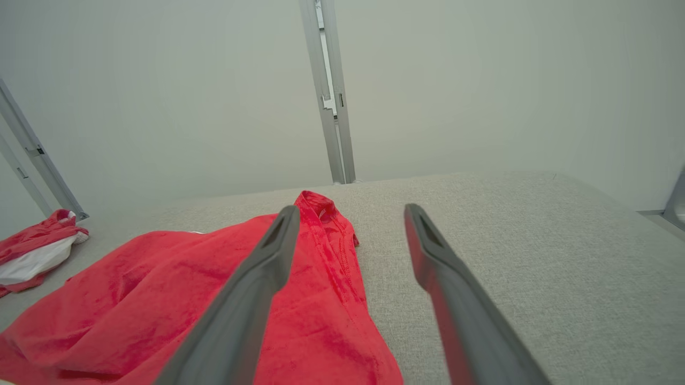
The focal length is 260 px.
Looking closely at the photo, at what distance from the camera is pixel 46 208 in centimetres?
80.6

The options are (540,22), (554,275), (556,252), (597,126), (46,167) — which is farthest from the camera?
(46,167)

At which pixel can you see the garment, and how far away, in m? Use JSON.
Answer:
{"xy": [177, 299], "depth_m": 0.236}

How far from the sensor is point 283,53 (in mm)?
680

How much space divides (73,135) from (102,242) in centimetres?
65.0

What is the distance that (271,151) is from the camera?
0.803 meters

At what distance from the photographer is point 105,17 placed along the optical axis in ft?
2.171

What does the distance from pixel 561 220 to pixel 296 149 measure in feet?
2.122

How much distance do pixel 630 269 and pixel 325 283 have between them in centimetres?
30.2

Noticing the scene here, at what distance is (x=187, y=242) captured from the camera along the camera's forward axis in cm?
28.1

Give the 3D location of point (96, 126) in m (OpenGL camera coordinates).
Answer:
(-0.773, 0.203, -0.800)

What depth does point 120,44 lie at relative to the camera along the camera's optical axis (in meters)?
0.691

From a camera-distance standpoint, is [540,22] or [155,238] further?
[540,22]

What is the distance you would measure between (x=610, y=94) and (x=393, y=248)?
79.6 centimetres

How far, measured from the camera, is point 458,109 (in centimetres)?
71.2

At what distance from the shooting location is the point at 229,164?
0.831m

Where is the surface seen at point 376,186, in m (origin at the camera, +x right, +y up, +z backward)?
(0.063, 0.009, -0.487)

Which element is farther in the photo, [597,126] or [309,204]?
[597,126]
